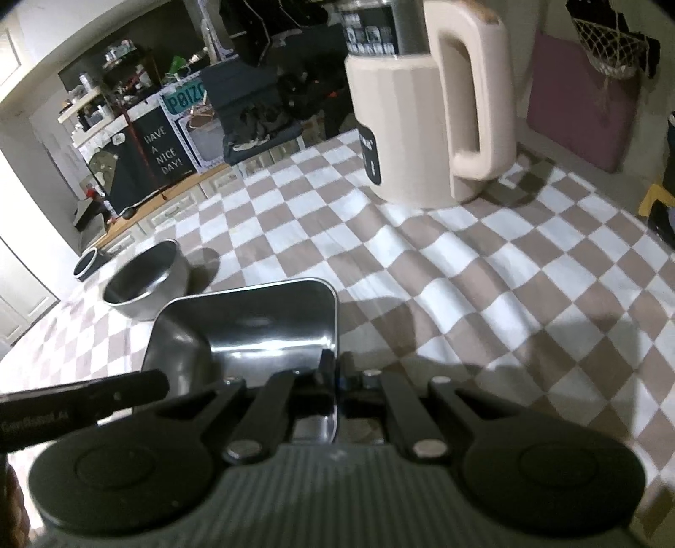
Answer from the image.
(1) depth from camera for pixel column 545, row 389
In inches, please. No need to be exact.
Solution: 6 in.
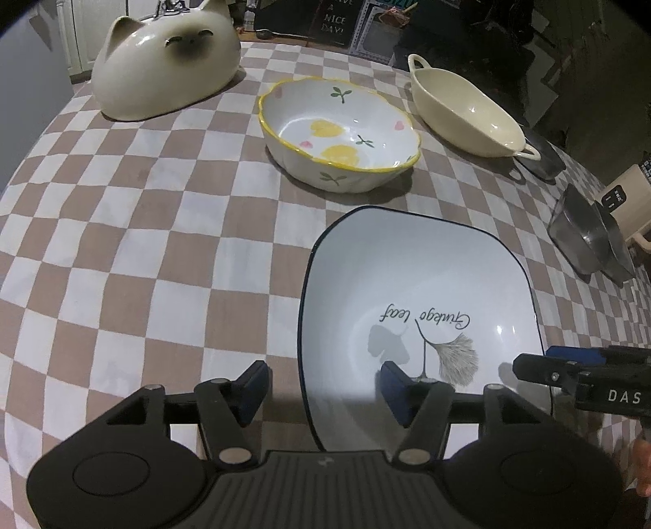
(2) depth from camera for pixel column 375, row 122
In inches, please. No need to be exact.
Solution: 11 in.
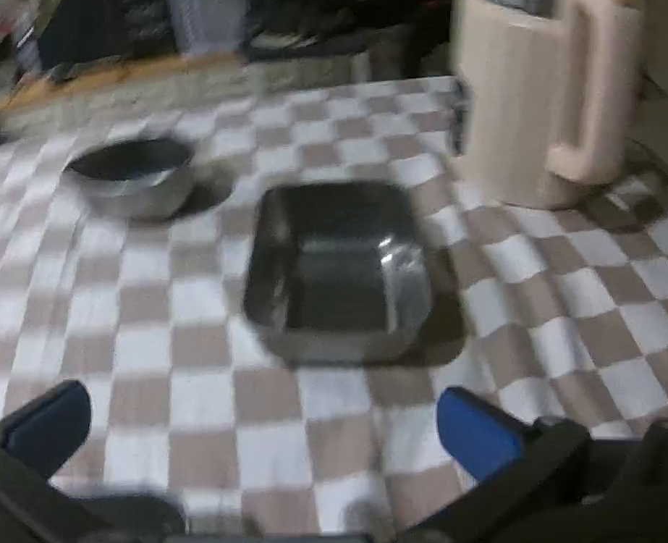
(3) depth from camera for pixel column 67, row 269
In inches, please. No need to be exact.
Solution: 16 in.
